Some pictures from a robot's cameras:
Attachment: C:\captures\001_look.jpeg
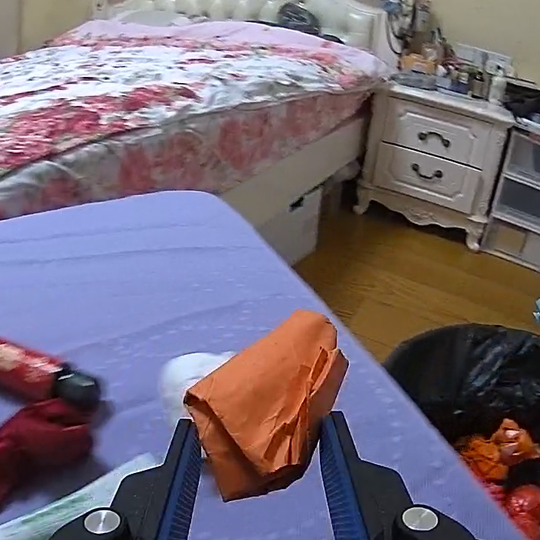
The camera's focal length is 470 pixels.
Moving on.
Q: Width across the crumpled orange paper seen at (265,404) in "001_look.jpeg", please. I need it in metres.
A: 0.033 m
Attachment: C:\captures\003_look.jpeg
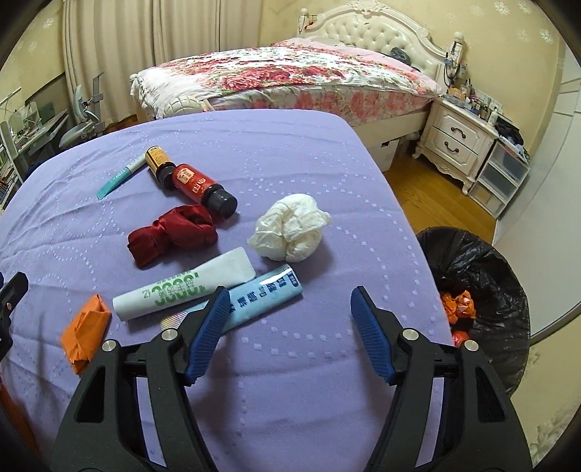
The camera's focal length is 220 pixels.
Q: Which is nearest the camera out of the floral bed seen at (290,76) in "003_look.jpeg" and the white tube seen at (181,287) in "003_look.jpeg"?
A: The white tube
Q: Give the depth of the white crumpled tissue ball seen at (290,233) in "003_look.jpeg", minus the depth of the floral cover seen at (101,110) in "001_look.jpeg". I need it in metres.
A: -0.573 m
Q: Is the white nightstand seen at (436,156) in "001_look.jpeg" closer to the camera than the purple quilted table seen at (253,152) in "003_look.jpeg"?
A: No
